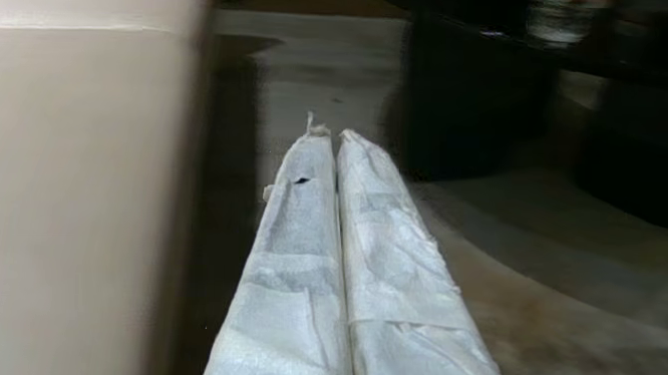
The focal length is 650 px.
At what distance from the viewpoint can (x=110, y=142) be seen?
0.587 m

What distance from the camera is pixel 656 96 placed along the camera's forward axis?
4.104 ft

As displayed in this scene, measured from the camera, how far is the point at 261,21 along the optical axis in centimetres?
206.0

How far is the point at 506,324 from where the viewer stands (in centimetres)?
108.6

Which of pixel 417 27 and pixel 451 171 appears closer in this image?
pixel 417 27

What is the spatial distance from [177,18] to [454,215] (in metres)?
0.688

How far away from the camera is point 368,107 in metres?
1.645

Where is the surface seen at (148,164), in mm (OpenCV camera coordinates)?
(-168, -20, 575)

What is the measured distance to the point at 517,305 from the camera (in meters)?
1.125

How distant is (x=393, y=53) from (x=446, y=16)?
3.332 ft

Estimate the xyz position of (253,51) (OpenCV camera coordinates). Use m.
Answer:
(-0.238, -0.390, 1.863)

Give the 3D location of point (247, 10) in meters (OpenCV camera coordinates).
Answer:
(-0.291, -0.582, 2.127)

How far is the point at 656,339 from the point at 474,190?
440mm

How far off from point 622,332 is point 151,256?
34.78 inches

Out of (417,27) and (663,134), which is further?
(663,134)

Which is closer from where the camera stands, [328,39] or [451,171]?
[451,171]

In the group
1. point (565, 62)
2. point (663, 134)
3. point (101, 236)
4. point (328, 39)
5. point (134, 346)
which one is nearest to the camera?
point (134, 346)

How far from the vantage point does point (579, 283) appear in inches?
46.78

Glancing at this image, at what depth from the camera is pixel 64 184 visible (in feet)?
1.715

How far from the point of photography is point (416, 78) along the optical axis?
1.238 meters

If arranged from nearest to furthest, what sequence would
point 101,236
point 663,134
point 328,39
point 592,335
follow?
point 101,236 → point 592,335 → point 663,134 → point 328,39

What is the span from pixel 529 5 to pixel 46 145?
2.514 ft

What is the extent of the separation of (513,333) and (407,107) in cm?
47.0
